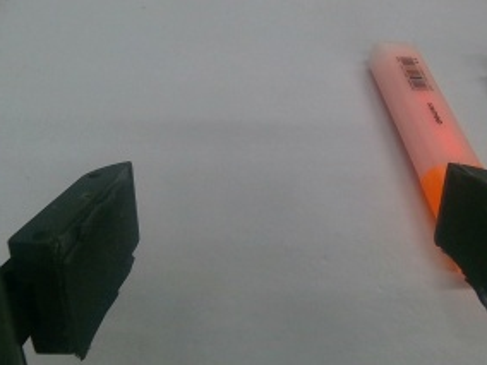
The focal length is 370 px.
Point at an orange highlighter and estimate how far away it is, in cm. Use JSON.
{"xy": [429, 129], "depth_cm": 15.5}
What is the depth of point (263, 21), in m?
0.212
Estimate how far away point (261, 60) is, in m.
0.192
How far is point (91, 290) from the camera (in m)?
0.071
